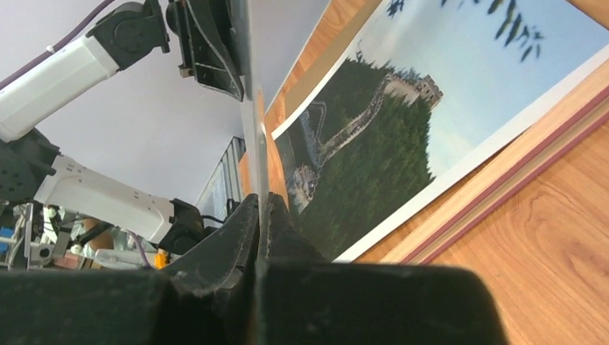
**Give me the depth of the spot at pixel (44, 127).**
77.8 centimeters

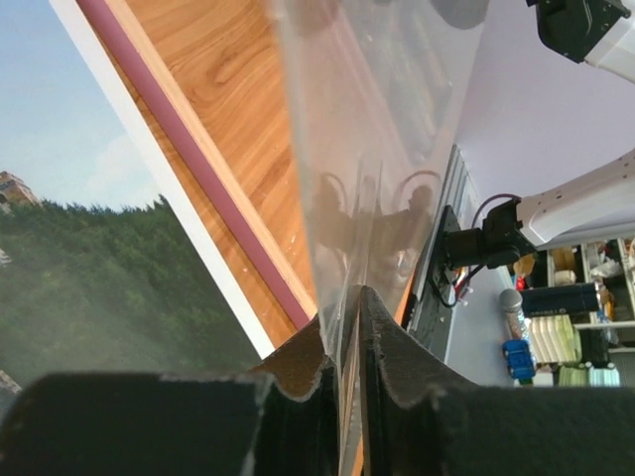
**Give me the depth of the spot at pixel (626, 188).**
51.0 centimeters

